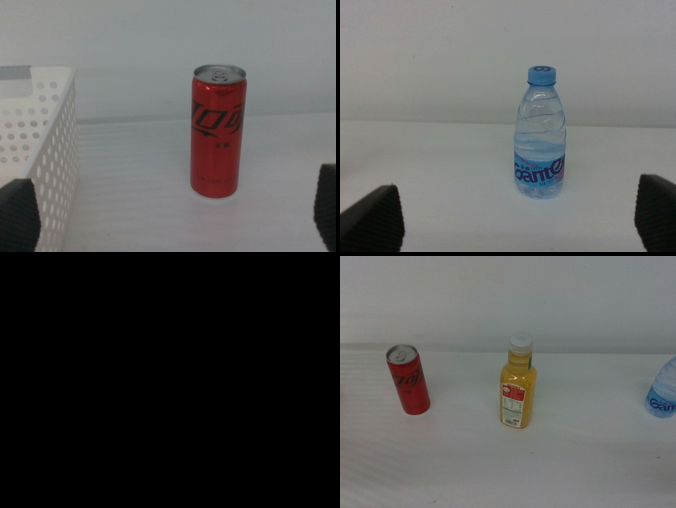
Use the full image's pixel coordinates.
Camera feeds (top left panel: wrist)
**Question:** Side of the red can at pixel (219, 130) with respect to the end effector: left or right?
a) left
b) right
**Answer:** b

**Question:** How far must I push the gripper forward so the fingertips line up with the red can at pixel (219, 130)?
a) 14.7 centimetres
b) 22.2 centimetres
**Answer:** b

